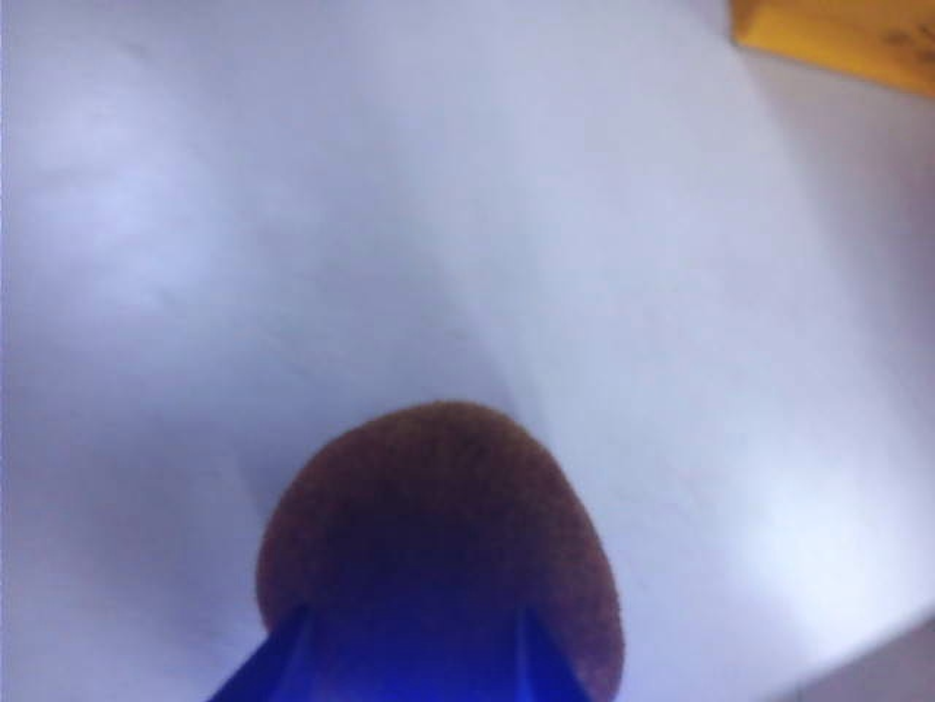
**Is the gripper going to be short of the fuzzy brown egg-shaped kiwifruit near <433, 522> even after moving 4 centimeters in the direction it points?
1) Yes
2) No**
2)

